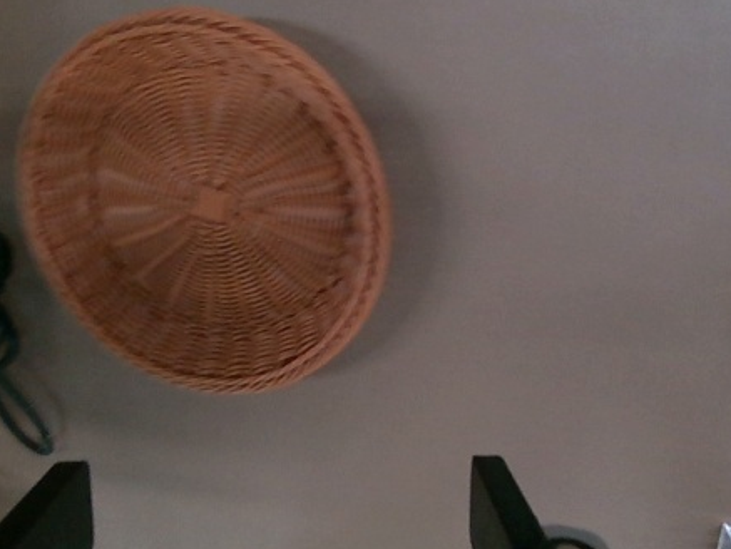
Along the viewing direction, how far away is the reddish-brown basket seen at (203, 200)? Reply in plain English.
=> The reddish-brown basket seen at (203, 200) appears at a camera distance of 517 millimeters.
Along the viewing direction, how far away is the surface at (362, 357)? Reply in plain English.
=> The surface at (362, 357) appears at a camera distance of 558 millimeters.
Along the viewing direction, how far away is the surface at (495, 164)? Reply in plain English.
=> The surface at (495, 164) appears at a camera distance of 478 millimeters.
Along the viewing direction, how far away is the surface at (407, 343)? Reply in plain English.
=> The surface at (407, 343) appears at a camera distance of 545 millimeters.
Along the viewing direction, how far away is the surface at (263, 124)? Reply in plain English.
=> The surface at (263, 124) appears at a camera distance of 485 millimeters.
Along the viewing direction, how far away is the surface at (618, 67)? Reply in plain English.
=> The surface at (618, 67) appears at a camera distance of 438 millimeters.
